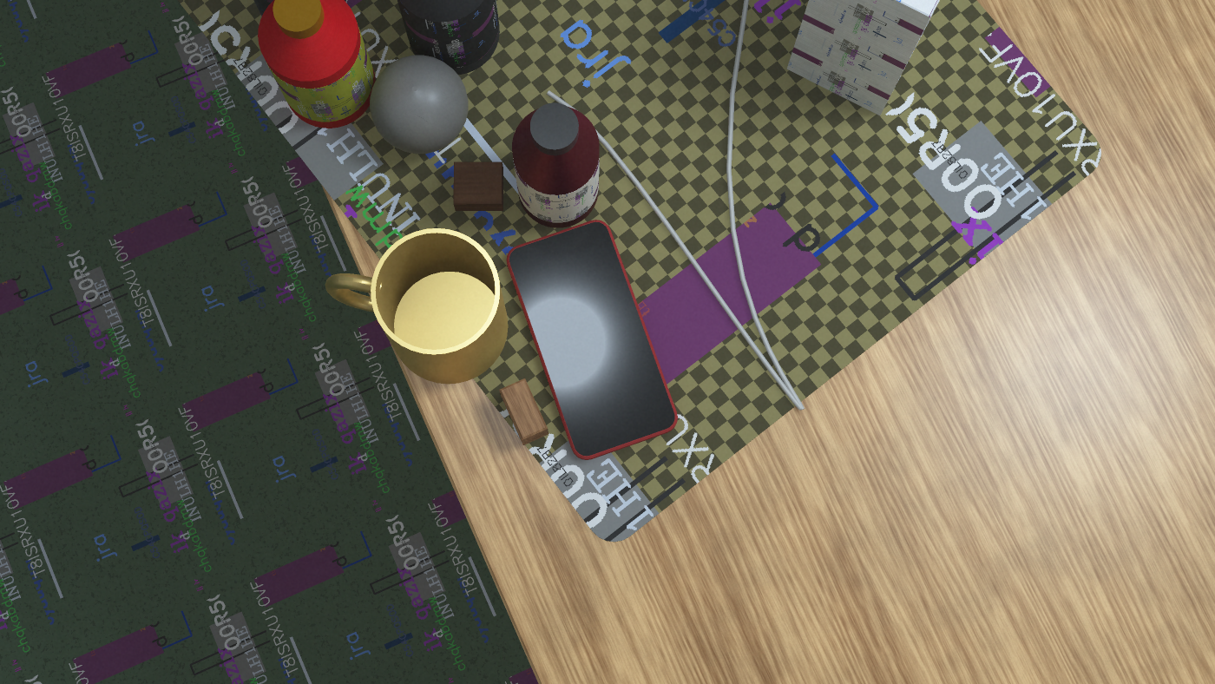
Q: Depth reading at the spot at pixel <40, 162>, in metres? Digits only.
A: 1.94
Q: Distance of the block at <478, 186> from camera < 3 metres?
A: yes
Q: Which is closer to the camera if you compare the phone at <591, 339> and the spot at pixel <259, 116>?
A: phone at <591, 339>
Q: Give me the range from the camera to the spot at pixel <854, 93>. (Unit: metres) Digits only.
A: 1.25
Q: i need the depth for the ball at <418, 104>
(Unit: metres) Digits only.
A: 1.20
Q: If I'm looking through this camera, how far away is the spot at pixel <575, 167>, in metres? Digits only.
A: 1.14
